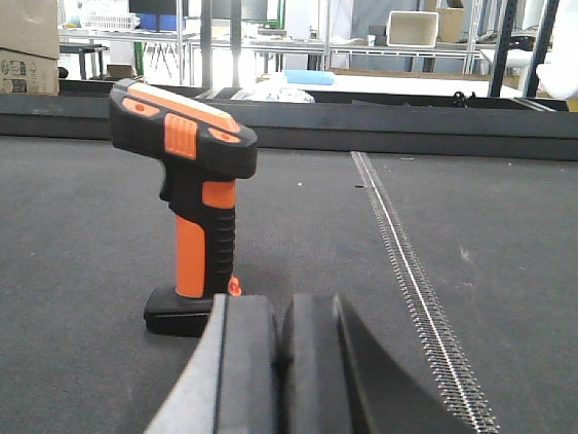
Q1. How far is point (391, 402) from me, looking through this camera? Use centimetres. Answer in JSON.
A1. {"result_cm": 8.1}

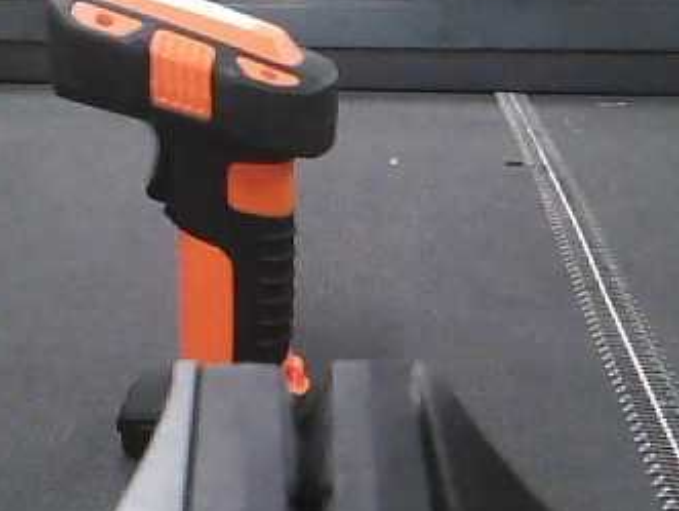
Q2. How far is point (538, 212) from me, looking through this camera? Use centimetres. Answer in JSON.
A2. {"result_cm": 66.1}

